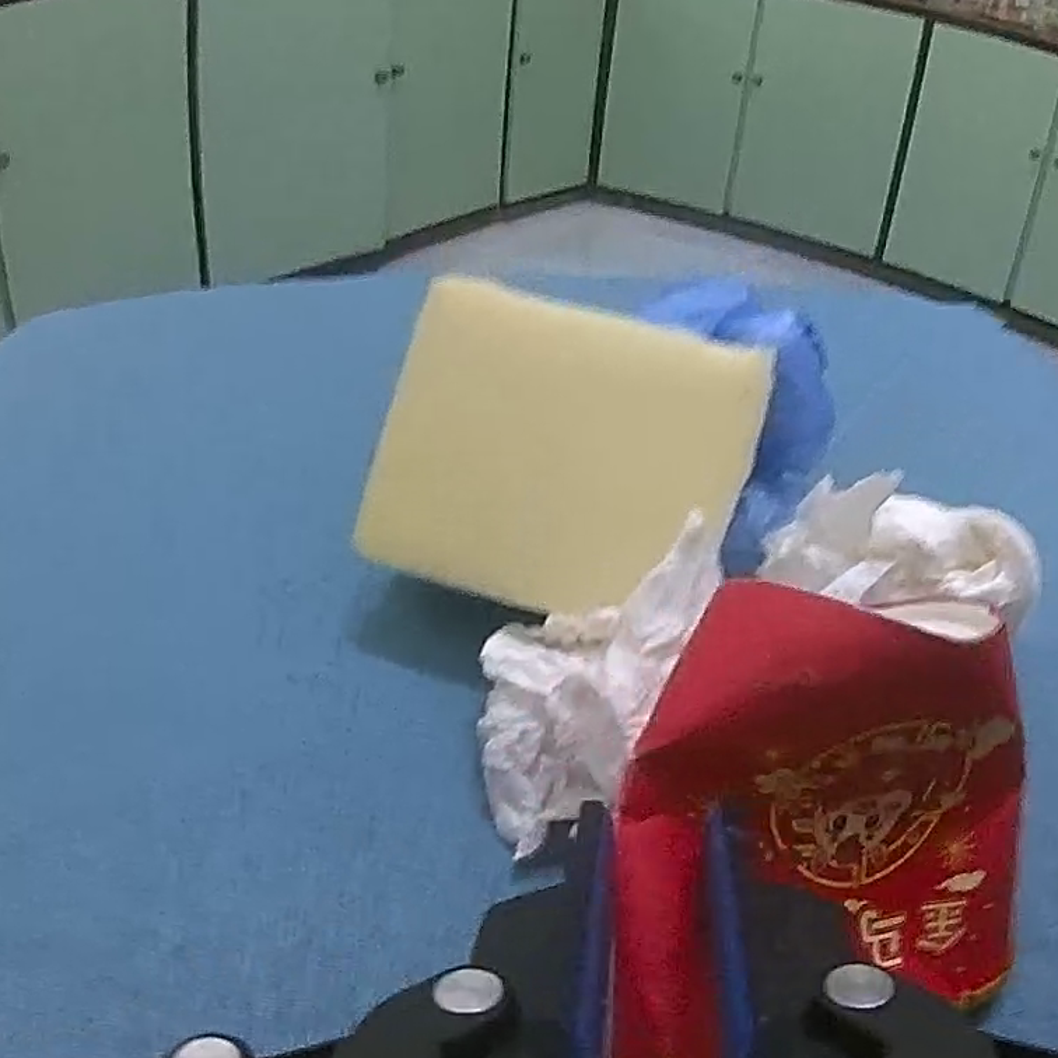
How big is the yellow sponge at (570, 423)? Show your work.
True size ≈ 7.6 cm
Endpoints: (525, 609), (599, 311)
Apparent size = √((599 − 525)² + (609 − 311)²) = 307 px
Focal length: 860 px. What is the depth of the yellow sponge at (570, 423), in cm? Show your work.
Distance = focal length × true size ÷ apparent size = 860 × 7.6 ÷ 307 = 21.3 cm
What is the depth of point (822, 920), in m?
0.093
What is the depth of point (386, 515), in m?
0.206
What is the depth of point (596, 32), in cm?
206.0
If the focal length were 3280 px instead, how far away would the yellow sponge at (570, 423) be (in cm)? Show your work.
Distance = focal length × true size ÷ apparent size = 3280 × 7.6 ÷ 307 = 81.2 cm
